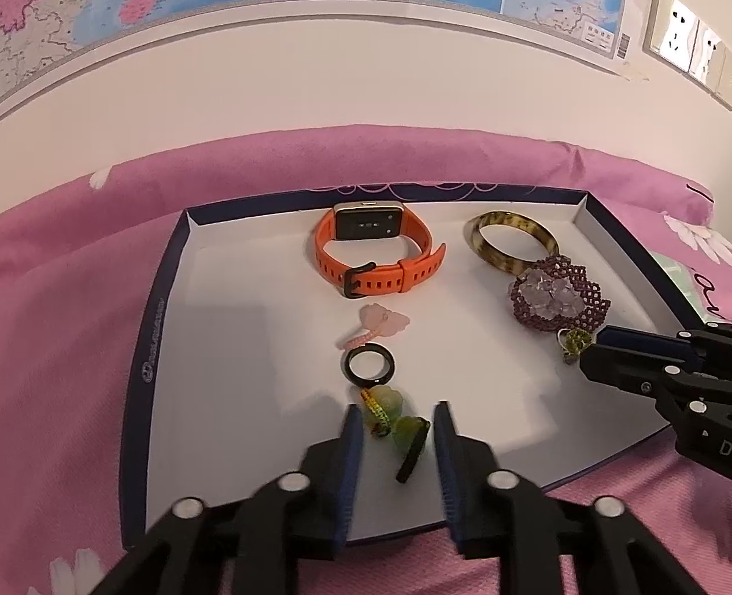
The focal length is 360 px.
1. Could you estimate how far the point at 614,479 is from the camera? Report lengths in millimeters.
Estimated at 114 mm.
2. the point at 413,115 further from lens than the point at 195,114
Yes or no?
Yes.
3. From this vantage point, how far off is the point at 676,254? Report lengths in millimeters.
Estimated at 240 mm.
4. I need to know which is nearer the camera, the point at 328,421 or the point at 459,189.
Closer: the point at 328,421
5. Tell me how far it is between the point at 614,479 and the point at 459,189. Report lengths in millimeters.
Somewhere around 193 mm.
